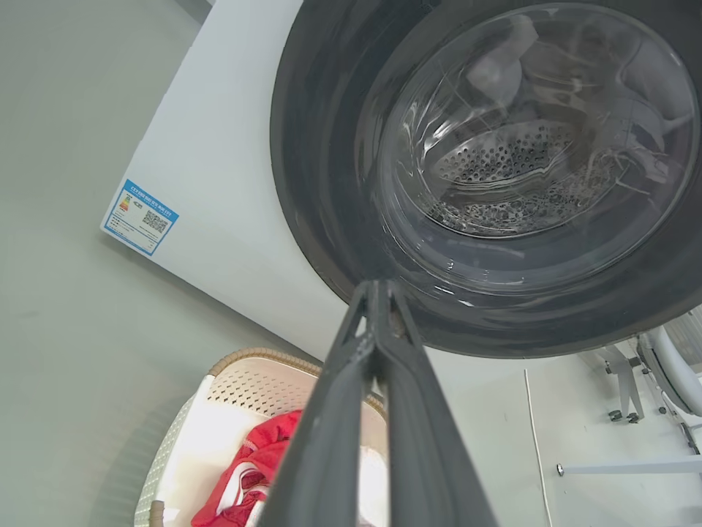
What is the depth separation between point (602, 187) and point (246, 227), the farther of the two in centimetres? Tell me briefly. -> 9.3 cm farther.
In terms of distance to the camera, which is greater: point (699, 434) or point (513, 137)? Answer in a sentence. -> Point (699, 434), it's more distant.
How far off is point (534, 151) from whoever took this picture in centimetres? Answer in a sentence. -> Its depth is about 38.6 cm.
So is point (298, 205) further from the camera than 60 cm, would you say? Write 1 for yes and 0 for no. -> 0
